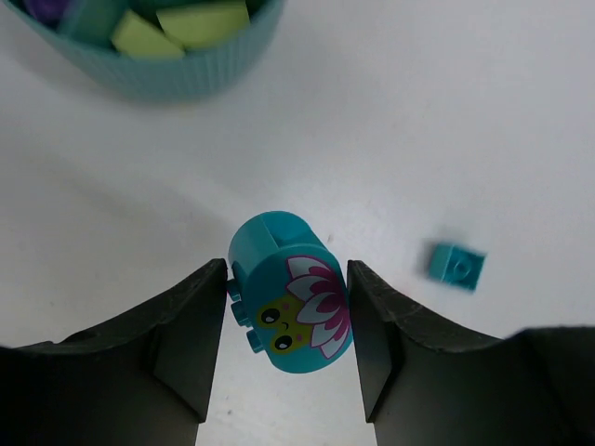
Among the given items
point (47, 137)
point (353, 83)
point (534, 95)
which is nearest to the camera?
point (47, 137)

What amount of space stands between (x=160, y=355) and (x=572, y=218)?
345 millimetres

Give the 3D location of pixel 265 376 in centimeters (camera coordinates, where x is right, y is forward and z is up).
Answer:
(-2.5, 26.2, -10.7)

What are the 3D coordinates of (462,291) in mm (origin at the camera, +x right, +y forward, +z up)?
(129, 288, -50)

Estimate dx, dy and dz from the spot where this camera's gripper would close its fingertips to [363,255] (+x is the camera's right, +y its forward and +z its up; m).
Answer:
(0.053, 0.120, -0.004)

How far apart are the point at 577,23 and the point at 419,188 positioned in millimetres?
190

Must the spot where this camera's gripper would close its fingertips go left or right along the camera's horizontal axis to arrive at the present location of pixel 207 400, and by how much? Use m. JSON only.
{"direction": "left", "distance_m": 0.025}

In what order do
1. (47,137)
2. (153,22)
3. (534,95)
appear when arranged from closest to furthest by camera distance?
1. (153,22)
2. (47,137)
3. (534,95)

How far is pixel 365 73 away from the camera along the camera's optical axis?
10.22 inches

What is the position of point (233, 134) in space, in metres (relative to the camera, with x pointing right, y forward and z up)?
(-0.045, 0.245, 0.063)

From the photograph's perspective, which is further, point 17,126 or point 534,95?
point 534,95

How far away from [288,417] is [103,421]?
0.233 metres

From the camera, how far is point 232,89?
0.796ft

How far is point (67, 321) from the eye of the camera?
0.233 metres

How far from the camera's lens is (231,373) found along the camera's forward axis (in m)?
0.257

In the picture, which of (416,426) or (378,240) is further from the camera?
(378,240)

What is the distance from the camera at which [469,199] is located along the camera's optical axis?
28.3 cm

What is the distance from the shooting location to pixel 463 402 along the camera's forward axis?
0.167ft

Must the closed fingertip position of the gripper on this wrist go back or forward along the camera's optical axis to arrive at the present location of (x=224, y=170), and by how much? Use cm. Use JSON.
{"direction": "forward", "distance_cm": 9.6}

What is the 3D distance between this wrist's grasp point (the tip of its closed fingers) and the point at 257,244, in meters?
0.019

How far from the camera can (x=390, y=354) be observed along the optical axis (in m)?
0.078

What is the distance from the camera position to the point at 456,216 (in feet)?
0.925

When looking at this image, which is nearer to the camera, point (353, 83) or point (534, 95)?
point (353, 83)

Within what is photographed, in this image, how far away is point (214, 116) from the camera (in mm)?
242

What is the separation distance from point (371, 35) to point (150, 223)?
0.664 ft

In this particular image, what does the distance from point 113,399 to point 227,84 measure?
218mm

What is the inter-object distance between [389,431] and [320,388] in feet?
0.657
